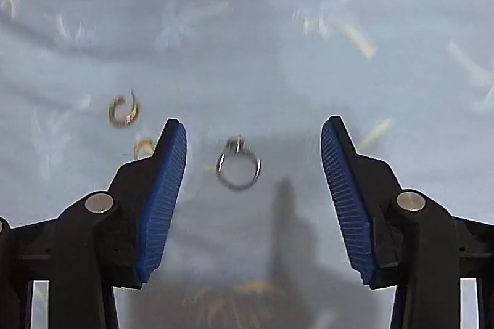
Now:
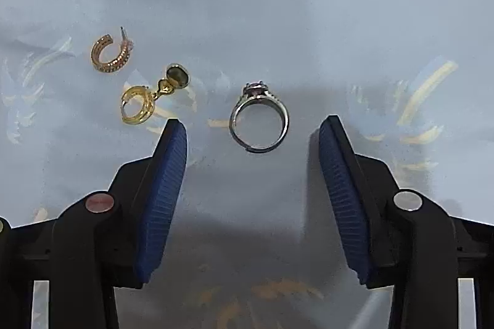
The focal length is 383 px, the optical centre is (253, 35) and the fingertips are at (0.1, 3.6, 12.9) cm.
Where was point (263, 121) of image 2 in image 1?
[242, 166]
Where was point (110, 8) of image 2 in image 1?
[122, 74]
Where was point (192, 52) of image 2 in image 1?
[187, 110]
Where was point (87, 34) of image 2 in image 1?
[104, 95]
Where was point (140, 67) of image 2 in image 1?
[147, 123]
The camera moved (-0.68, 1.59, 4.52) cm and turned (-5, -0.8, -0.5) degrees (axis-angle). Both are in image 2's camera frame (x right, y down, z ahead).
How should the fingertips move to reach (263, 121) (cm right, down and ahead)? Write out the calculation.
Same point in image 1: (242, 166)
Lens distortion: too large to triangulate
Depth ≈ 13.3 cm
Right of the camera = (x − centre x) × depth / focal length = (263 − 253) × 13.3 / 383 = 0.3 cm
Down from the camera = (y − centre y) × depth / focal length = (121 − 35) × 13.3 / 383 = 3.0 cm
Offset = (right, down, depth) − fingertips = (0.3, 3.0, 13.3) − (0.1, 3.6, 12.9) = (0.2, -0.6, 0.4) cm
Would closing now pinch that exact spot? maybe
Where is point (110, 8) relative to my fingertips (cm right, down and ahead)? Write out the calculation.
Same point in image 1: (122, 74)
Lens distortion: too large to triangulate
Depth ≈ 17.4 cm
Right of the camera ≈ -6.8 cm
Down from the camera ≈ -1.3 cm
Offset = (right, down, depth) − fingertips = (-6.8, -1.3, 17.4) − (0.1, 3.6, 12.9) = (-6.9, -4.9, 4.5) cm
Would closing now pinch that exact spot? no
